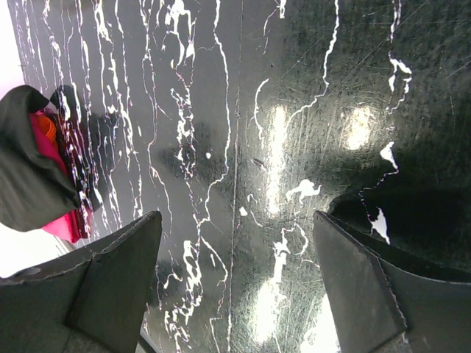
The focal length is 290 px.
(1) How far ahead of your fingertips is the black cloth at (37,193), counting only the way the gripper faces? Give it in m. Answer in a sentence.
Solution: The along-axis distance from the fingertips to the black cloth at (37,193) works out to 0.195 metres.
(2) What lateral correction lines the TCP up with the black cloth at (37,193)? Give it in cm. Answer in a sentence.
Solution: Seen from the wrist camera, the black cloth at (37,193) is offset from the fingertips by 31.6 centimetres to the left.
